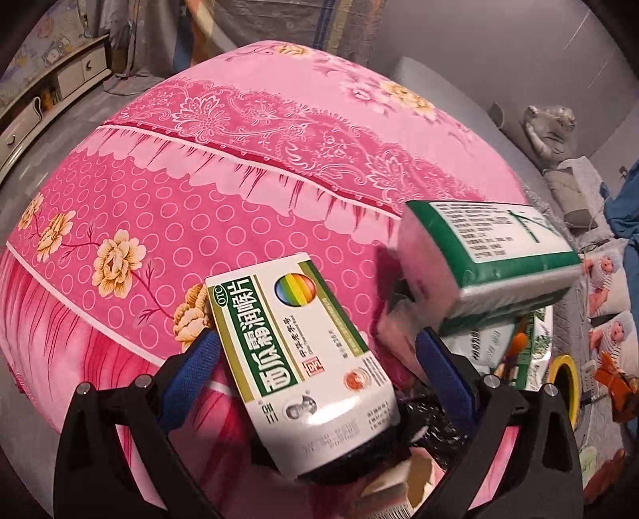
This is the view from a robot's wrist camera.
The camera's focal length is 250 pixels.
Prompt: Distance of the white-and-green medicine box seen at (x=303, y=359) relative to the crumpled black bag seen at (x=435, y=430)?
A. 10 centimetres
B. 17 centimetres
C. 6 centimetres
D. 3 centimetres
Response: A

Prompt: distance from camera to the white-and-green medicine box seen at (x=303, y=359)?
A. 24 centimetres
B. 11 centimetres
C. 7 centimetres
D. 16 centimetres
Response: B

Prompt: Give me the depth of the spot at (x=279, y=134).
A. 9 centimetres
B. 15 centimetres
C. 24 centimetres
D. 38 centimetres
Response: C

Prompt: Find which of the spot at (x=366, y=86) and the crumpled black bag seen at (x=435, y=430) lies farther from the camera.
A. the spot at (x=366, y=86)
B. the crumpled black bag seen at (x=435, y=430)
Response: A

Prompt: What is the distance between the camera and the spot at (x=242, y=65)?
A. 30 centimetres
B. 7 centimetres
C. 3 centimetres
D. 14 centimetres
Response: A

Prompt: How far apart, point to point, are the spot at (x=242, y=65) and the spot at (x=366, y=86)?
A. 12 centimetres
B. 41 centimetres
C. 22 centimetres
D. 77 centimetres
Response: C

